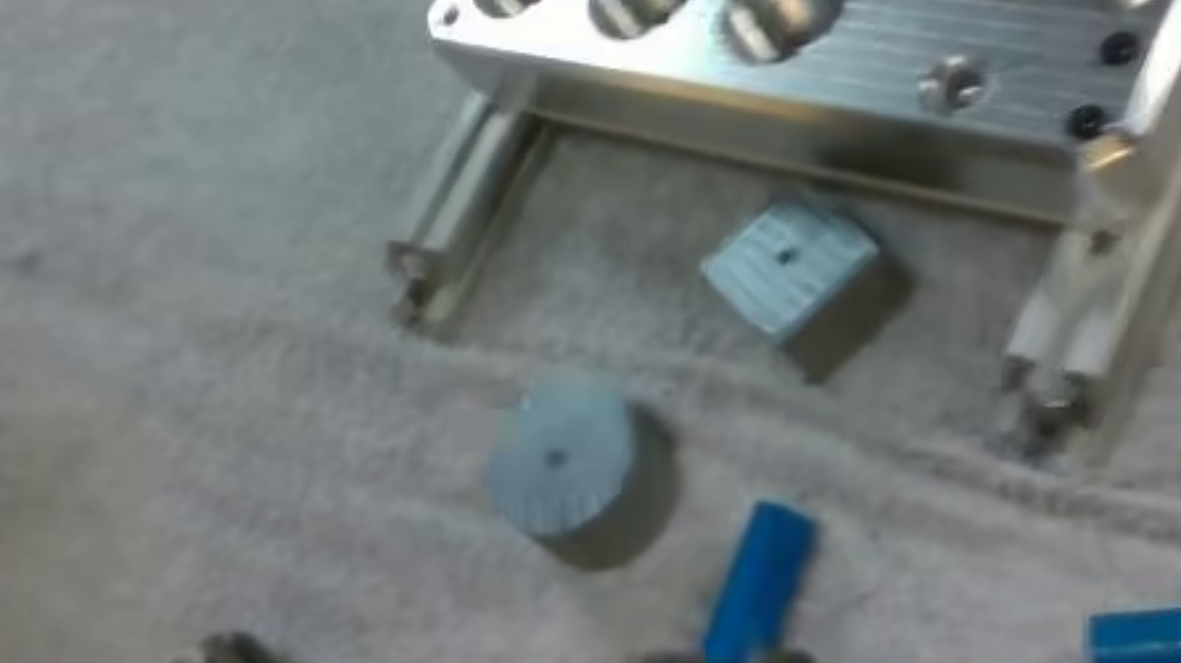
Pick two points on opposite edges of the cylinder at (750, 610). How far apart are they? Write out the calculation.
True size ≈ 1.9 cm
Endpoints: (716, 598), (783, 623)
Size in pixels = √((783 - 716)² + (623 - 598)²) = 72 px
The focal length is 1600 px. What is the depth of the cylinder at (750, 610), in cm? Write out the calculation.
Depth = focal length · true size / size in pixels = 1600 · 1.9 / 72 = 42.2 cm
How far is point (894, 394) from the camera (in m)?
0.451
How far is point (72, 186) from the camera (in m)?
0.682
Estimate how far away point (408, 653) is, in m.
0.490
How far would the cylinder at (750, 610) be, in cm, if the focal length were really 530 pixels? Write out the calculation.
Depth = focal length · true size / size in pixels = 530 · 1.9 / 72 = 14.0 cm
